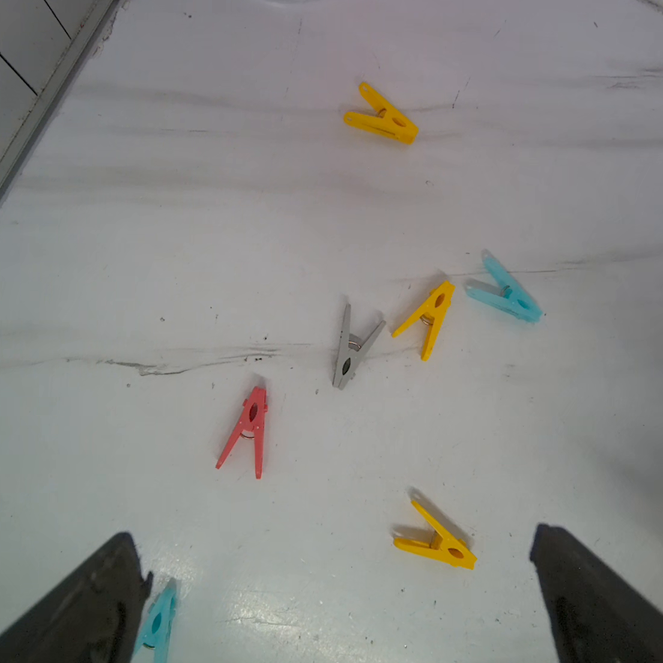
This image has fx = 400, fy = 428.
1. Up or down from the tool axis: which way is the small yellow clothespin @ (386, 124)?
up
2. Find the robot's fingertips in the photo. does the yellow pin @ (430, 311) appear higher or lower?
higher
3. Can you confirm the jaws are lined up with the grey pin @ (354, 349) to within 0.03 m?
no
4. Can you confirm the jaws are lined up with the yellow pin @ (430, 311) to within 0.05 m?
no
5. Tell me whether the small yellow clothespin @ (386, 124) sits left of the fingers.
no
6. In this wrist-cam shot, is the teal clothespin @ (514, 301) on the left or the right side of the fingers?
right
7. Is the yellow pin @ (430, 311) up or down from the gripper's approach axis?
down
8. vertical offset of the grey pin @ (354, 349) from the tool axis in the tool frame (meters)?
down by 0.063 m
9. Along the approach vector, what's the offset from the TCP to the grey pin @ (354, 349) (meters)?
around 0.185 m
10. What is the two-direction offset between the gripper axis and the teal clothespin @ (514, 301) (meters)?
right by 0.142 m / down by 0.038 m
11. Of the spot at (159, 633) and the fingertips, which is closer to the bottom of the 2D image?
the spot at (159, 633)
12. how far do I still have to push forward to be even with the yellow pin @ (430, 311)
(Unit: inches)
around 7.8 in
